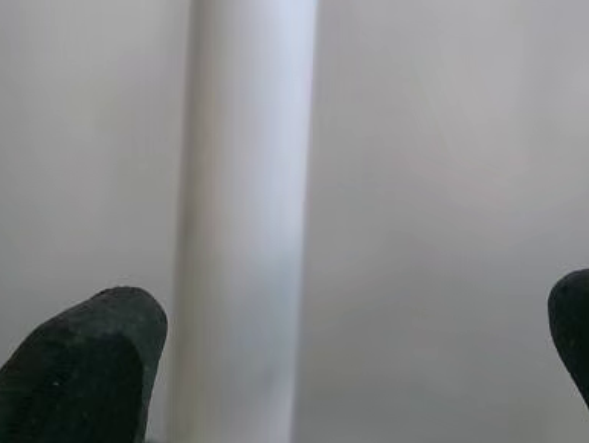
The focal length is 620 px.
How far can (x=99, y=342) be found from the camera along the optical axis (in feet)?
0.255

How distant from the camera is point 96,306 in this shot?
8.8 cm

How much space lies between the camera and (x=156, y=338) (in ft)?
0.315

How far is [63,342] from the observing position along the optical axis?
0.074 m

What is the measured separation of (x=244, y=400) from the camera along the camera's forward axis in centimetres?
13.3

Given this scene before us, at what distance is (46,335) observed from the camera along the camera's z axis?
0.077 metres

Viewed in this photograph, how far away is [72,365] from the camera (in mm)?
71

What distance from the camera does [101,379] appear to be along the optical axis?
0.245 ft

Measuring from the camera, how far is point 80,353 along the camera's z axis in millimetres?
74
